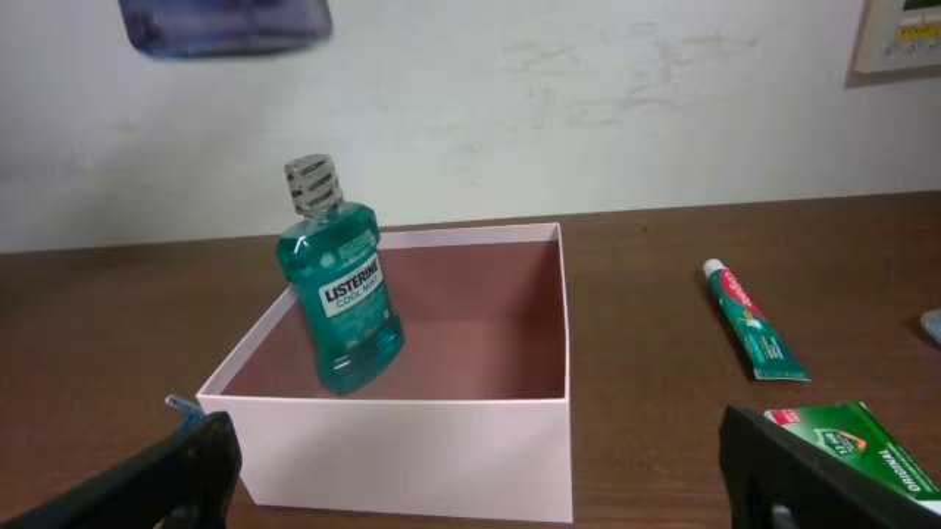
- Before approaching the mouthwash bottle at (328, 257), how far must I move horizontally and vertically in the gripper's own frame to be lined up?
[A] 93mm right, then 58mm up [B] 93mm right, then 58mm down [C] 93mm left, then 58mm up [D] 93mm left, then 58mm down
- [D] 93mm left, then 58mm down
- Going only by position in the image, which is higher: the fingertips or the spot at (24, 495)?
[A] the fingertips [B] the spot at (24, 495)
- [A] the fingertips
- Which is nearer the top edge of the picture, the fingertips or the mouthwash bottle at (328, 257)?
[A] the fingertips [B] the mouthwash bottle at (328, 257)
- [B] the mouthwash bottle at (328, 257)
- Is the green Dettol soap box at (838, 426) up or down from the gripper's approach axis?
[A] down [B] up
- [A] down
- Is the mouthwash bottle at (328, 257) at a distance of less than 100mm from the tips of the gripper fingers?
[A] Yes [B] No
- [B] No
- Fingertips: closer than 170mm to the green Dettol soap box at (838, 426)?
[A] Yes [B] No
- [B] No
